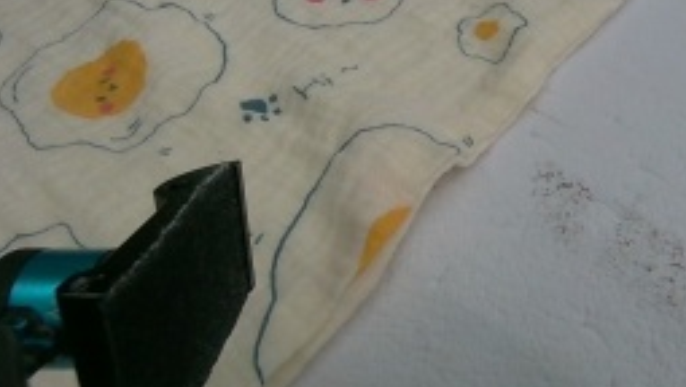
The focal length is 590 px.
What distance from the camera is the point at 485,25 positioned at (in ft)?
0.700

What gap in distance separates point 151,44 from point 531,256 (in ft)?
0.541

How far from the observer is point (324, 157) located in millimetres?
184

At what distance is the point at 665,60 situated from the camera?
189mm

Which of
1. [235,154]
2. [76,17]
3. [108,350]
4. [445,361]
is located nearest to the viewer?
[108,350]

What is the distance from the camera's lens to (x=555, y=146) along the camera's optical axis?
0.173 metres

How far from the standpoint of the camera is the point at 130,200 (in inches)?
7.28

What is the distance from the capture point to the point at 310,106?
0.199m

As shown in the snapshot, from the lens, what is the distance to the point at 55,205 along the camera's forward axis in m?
0.188

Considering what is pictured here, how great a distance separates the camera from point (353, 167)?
17.9 centimetres

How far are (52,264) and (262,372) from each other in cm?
7.4

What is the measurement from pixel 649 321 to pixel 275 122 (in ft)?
0.416

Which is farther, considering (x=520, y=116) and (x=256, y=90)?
(x=256, y=90)

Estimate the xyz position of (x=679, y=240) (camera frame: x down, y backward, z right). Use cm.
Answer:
(1.3, -14.7, 9.0)

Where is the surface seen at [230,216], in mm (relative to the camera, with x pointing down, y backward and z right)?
(4, -101, -18)

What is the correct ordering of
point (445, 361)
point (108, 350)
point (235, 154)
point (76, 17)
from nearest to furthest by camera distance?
point (108, 350) < point (445, 361) < point (235, 154) < point (76, 17)

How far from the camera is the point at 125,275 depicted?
7.2 centimetres

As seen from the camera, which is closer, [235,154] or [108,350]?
[108,350]

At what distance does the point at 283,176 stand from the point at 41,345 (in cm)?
11.3

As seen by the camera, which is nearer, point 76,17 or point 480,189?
point 480,189

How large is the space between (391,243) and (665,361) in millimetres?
73

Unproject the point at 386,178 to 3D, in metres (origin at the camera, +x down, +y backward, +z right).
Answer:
(-0.005, -0.175, 0.013)

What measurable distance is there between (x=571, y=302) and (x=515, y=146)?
0.177 feet
